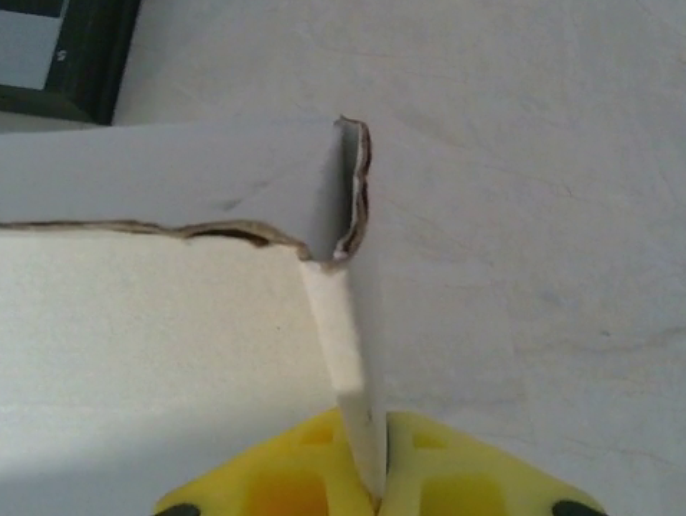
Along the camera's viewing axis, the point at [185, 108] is 0.322 metres out.
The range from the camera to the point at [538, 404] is 0.292 metres.
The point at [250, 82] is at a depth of 0.324 metres.
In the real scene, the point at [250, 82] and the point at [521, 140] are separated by 0.159 metres, point to point.
